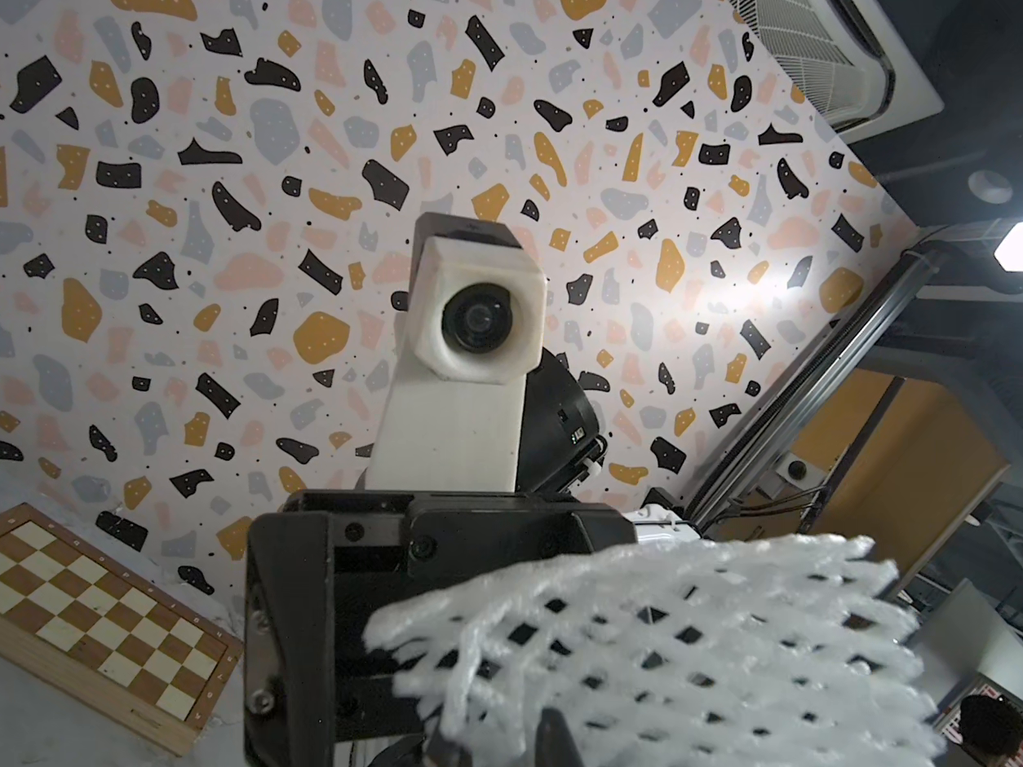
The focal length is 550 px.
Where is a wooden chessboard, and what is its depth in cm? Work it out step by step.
Location: (15, 582)
Edges: (35, 674), (105, 555)
Apparent size = √((105 - 35)² + (674 - 555)²) = 138 px
Real size ≈ 11.3 cm
Depth = focal length × real size / apparent size = 550 × 11.3 / 138 = 45.0 cm
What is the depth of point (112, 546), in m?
0.632
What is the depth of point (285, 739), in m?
0.116
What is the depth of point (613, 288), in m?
0.722
